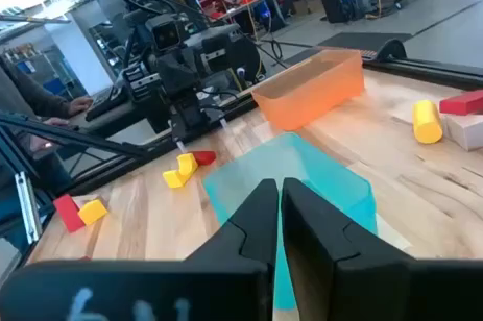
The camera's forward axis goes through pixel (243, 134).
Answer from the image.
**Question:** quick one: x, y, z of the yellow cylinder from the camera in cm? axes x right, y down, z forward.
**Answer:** (20.8, -0.9, 39.1)

